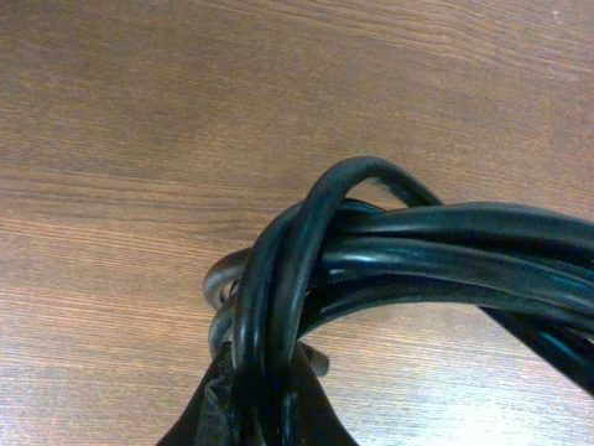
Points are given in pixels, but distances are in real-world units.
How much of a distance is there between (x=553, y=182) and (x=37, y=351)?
41.9 cm

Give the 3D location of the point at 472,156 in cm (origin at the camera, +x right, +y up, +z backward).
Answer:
(14.2, 5.4, -33.6)

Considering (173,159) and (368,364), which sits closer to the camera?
(173,159)

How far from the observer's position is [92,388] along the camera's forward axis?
26.4cm

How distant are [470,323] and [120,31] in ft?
1.14

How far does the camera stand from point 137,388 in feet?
0.89

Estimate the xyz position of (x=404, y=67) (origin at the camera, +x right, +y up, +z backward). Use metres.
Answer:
(0.085, 0.124, -0.328)

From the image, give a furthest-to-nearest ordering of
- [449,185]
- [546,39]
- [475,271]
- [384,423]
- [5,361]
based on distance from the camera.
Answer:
[546,39] > [449,185] > [384,423] > [5,361] > [475,271]

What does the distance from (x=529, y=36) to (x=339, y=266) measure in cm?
35.9

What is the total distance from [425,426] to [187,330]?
19.7cm

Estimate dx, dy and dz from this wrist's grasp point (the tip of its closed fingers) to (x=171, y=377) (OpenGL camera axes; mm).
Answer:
(-81, -75, -182)

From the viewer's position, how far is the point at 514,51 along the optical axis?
1.150 ft

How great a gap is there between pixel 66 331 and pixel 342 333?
19.6cm

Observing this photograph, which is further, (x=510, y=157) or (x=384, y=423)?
(x=510, y=157)

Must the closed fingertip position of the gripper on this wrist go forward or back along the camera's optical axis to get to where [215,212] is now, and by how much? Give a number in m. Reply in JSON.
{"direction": "forward", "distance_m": 0.194}

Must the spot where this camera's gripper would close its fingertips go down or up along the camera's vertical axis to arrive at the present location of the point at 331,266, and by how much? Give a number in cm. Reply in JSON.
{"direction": "up", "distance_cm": 2.3}

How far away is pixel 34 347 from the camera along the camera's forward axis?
258 millimetres

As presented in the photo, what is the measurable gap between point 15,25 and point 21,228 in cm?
14.2

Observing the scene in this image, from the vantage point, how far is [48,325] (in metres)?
0.26

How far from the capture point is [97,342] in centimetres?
26.7

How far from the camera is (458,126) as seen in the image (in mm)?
335

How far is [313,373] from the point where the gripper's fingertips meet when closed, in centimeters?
2.1

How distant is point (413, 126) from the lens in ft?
1.07

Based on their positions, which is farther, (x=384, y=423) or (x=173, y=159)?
(x=384, y=423)

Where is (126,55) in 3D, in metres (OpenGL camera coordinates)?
(-0.123, 0.121, -0.281)

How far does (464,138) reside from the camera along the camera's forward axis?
0.34 metres

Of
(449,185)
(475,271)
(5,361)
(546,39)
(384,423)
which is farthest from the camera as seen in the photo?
(546,39)
